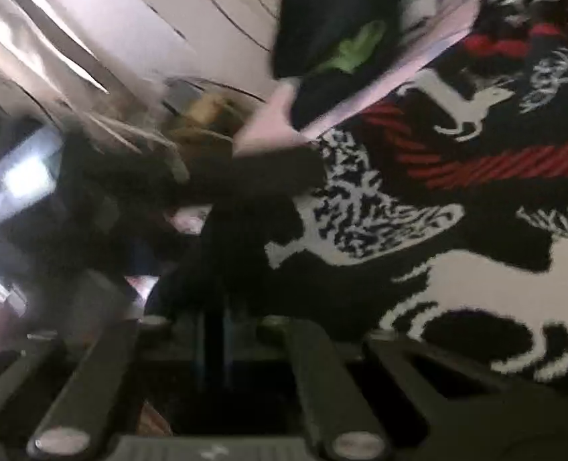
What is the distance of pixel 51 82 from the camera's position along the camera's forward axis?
1.12 m

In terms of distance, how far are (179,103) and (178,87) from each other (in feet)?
0.11

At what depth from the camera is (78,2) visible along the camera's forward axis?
88.3cm

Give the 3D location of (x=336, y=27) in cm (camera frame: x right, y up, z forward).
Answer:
(6.3, 22.5, 51.8)

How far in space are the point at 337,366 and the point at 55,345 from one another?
0.05m

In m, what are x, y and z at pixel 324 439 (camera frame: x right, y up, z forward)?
(0.006, -0.027, 0.059)

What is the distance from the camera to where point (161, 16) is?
80.2cm

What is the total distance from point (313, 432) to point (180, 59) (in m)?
0.93

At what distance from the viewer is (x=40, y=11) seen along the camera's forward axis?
3.244ft

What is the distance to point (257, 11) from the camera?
0.89 m

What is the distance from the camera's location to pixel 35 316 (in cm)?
22.4

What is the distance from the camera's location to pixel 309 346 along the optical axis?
87 millimetres

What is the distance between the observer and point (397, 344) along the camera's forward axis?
8.8cm

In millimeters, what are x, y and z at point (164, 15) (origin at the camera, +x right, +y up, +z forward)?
(-208, 384, 804)

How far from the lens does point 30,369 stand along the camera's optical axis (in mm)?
71
